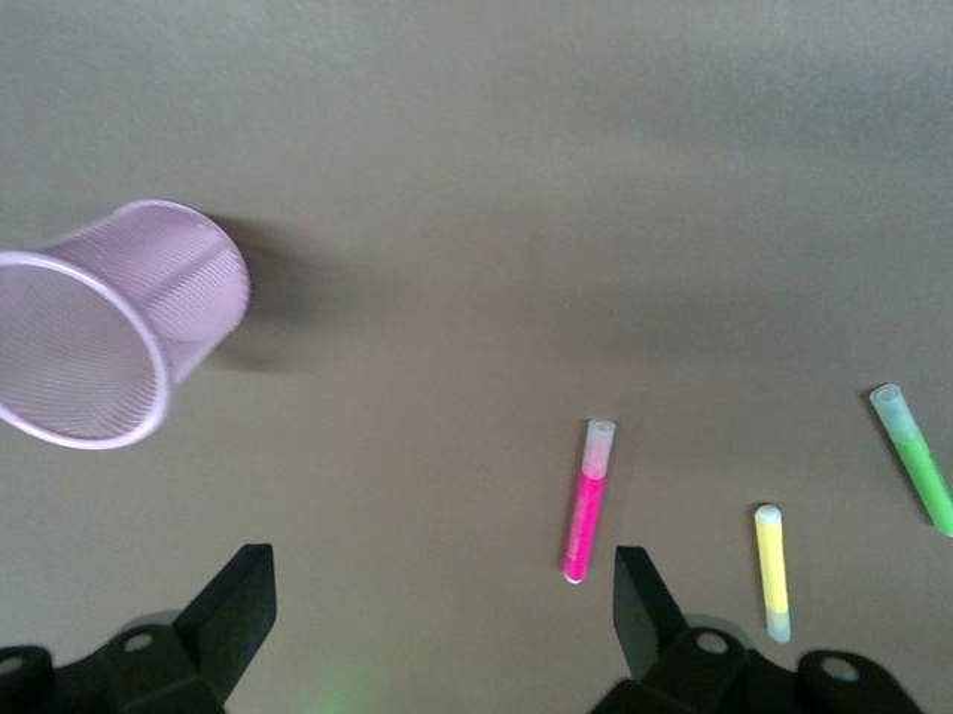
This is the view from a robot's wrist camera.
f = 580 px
How far does the pale pink cup sit from the gripper fingertips? -> 255 mm
